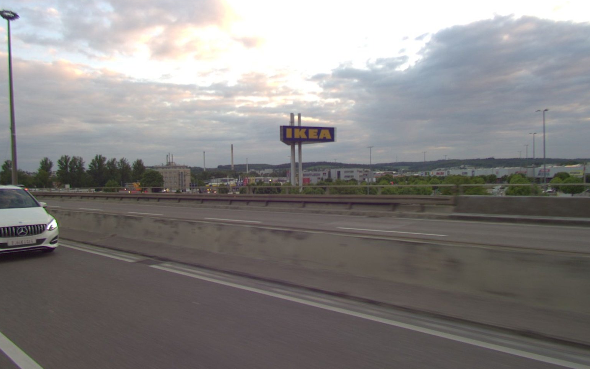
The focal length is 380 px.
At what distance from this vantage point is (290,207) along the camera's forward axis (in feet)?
58.4

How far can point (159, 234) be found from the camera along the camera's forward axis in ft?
28.6

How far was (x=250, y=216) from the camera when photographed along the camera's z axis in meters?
15.4

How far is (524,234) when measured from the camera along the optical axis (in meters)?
9.41

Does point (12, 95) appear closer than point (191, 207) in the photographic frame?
No

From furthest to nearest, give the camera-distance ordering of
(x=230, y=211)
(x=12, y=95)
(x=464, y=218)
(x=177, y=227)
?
(x=12, y=95), (x=230, y=211), (x=464, y=218), (x=177, y=227)

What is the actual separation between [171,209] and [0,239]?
12374mm

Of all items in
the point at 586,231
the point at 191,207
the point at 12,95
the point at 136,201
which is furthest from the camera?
the point at 12,95

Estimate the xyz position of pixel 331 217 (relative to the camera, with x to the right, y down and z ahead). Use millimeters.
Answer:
(1358, 1212, 14641)

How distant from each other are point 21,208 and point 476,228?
38.9 ft

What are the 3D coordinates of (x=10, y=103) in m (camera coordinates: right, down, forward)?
(-50.53, -13.88, 63.77)

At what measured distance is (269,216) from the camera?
1532cm

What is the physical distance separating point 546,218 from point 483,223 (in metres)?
1.74

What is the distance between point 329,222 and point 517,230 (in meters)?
5.02

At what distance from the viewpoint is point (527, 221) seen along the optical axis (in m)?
12.1

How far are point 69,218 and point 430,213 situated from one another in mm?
12246

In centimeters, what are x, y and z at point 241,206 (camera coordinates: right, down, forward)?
(-281, 110, 1973)

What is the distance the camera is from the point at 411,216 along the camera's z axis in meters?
14.1

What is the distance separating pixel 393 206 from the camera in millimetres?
15182

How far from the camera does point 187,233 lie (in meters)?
8.07

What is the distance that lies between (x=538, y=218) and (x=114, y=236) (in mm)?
12191

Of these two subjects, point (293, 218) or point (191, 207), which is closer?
point (293, 218)

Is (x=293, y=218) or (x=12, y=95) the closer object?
(x=293, y=218)
